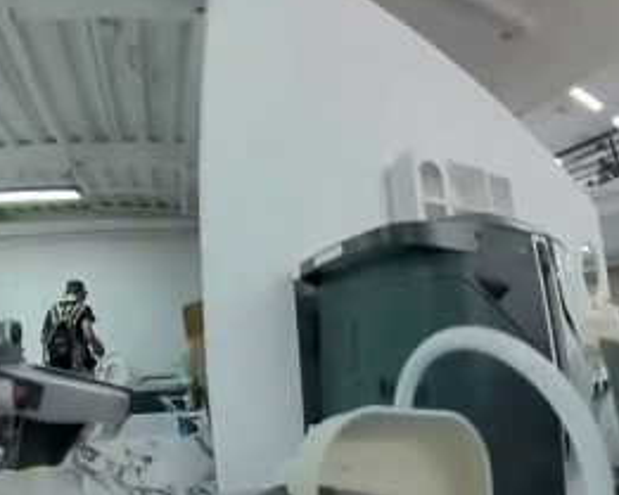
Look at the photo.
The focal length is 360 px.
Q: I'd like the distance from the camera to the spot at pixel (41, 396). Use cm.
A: It's about 20.5 cm away.
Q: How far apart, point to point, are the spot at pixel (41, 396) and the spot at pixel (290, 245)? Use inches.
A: The distance is about 33.1 in.
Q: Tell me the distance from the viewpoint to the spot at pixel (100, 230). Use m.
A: The camera is 3.907 m from the spot at pixel (100, 230).
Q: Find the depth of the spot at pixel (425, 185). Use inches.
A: About 86.8 in from the camera.
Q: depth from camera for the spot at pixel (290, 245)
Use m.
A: Estimated at 1.027 m.
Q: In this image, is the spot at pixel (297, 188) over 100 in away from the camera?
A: no
